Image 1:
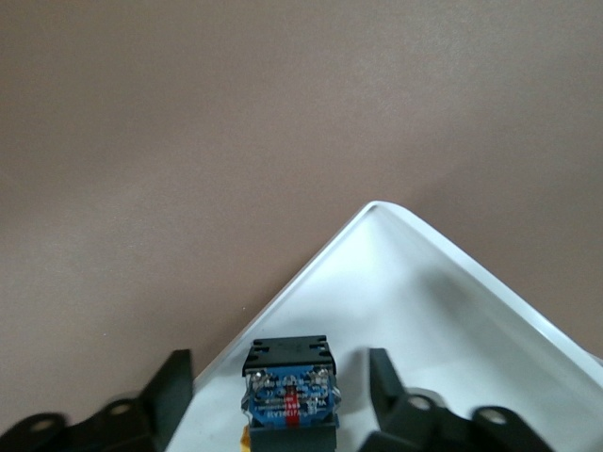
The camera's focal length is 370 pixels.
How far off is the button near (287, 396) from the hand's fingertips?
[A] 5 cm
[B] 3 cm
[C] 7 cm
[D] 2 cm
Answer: B
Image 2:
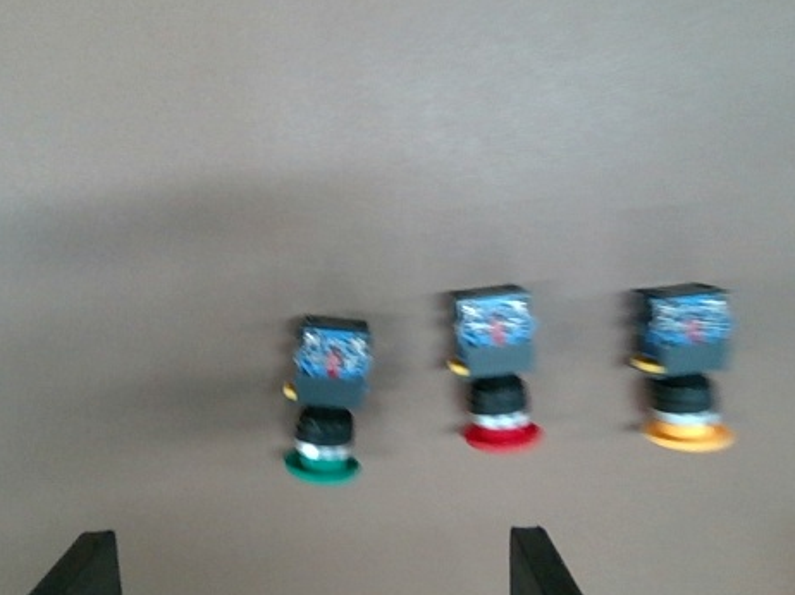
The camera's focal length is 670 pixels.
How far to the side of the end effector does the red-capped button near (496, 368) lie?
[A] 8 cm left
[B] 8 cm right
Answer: B
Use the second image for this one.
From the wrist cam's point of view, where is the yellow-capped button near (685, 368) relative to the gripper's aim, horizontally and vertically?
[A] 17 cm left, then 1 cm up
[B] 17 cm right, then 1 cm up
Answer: B
